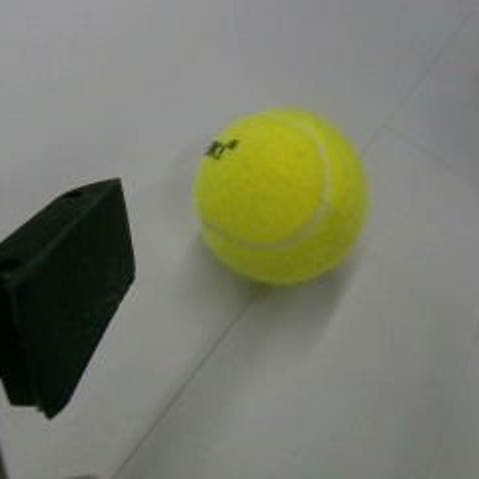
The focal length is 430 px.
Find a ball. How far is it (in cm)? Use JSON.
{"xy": [282, 196], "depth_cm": 13.9}
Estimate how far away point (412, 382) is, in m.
0.18
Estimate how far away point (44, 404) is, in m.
0.07
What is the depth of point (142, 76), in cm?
23.4
